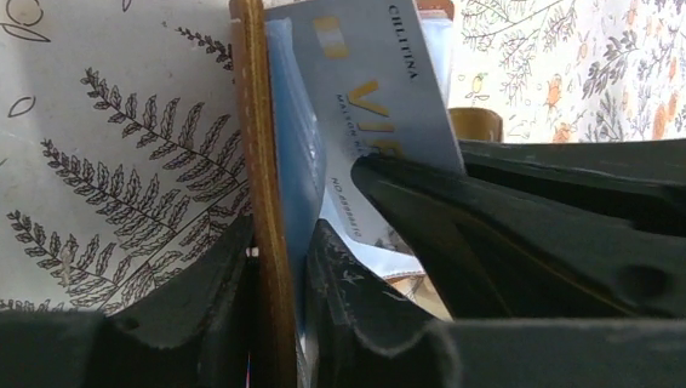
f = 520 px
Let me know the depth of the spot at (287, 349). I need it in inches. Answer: 4.3
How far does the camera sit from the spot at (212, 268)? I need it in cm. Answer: 10.0
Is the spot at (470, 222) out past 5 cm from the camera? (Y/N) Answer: Y
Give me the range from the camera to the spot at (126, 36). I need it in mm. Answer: 124
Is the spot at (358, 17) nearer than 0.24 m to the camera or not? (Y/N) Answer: Y
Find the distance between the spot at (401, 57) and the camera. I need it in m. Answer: 0.130
